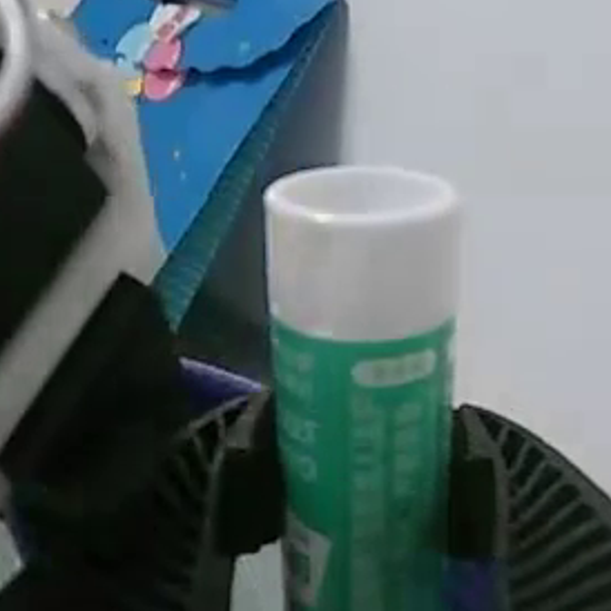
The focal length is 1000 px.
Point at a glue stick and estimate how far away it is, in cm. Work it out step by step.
Pixel: (362, 567)
Endpoints: (283, 467), (448, 462)
Size in the image = √((448 − 283)² + (467 − 462)²) = 165 px
Real size ≈ 1.8 cm
Distance from the camera = focal length × real size / size in the image = 1000 × 1.8 / 165 = 10.9 cm
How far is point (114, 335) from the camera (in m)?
0.112
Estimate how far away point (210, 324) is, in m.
0.633
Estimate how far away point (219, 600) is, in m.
0.093
